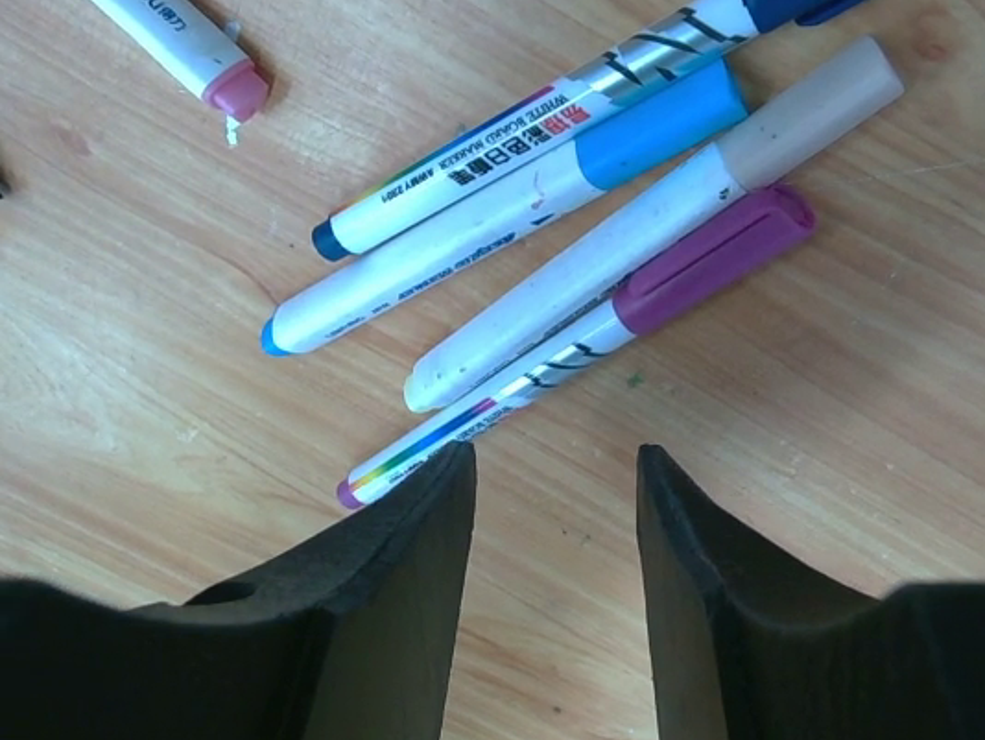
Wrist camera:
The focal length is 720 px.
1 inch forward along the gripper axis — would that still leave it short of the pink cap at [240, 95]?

Yes.

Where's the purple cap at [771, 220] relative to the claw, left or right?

Right.

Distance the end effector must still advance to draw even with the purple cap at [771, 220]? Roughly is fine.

Estimated 1 inch.

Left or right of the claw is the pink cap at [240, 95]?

That's left.

